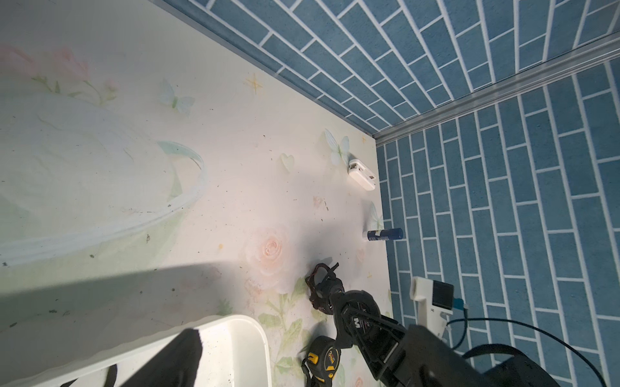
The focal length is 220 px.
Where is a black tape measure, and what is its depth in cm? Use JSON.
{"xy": [321, 362], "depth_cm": 35.8}
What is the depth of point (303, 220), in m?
0.422
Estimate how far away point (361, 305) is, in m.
0.306
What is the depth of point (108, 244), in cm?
21.8
